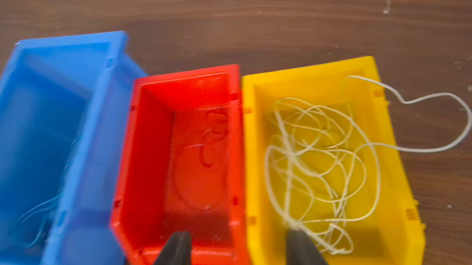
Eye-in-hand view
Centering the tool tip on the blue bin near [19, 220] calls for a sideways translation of 25.6 centimetres left.
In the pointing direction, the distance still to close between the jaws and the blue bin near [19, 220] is 15.8 centimetres.
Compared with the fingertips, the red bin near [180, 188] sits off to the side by 5.7 centimetres left.
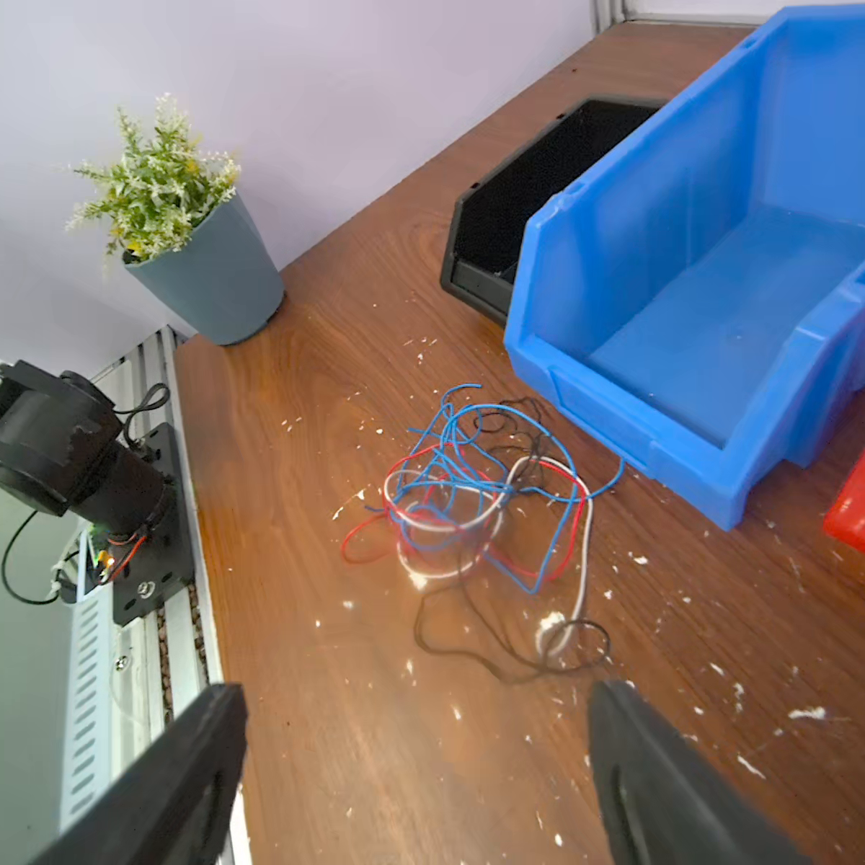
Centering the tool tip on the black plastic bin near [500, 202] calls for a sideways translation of 8.5 centimetres right.
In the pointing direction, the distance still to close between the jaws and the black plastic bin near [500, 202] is 38.2 centimetres.
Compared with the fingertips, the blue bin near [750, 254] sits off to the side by 24.9 centimetres right.
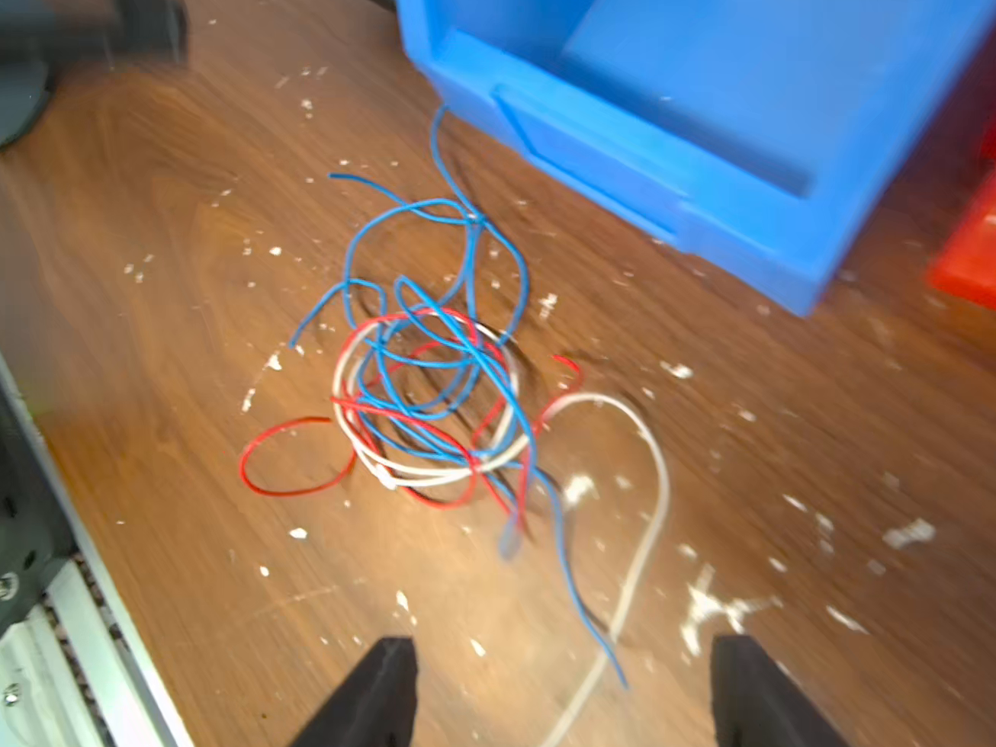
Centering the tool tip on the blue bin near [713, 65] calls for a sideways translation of 6.7 centimetres right.
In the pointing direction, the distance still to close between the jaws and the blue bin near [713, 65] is 17.5 centimetres.
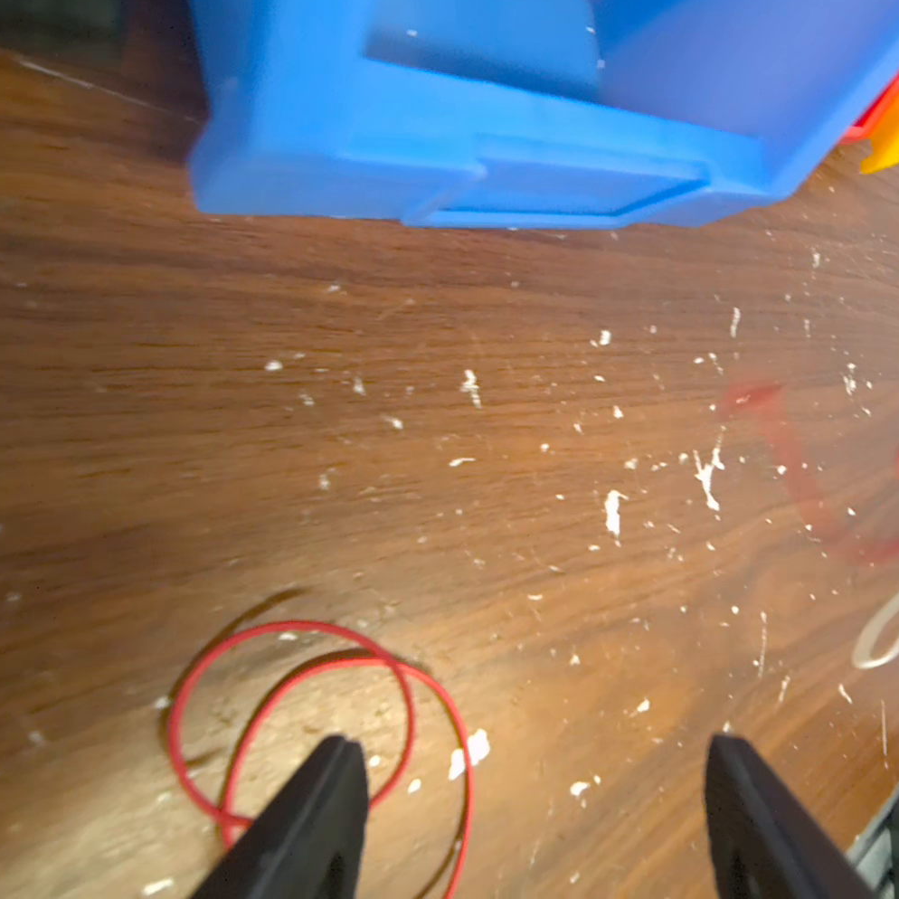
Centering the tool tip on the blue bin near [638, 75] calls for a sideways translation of 3.6 centimetres right.
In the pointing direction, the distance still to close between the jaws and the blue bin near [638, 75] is 15.7 centimetres.
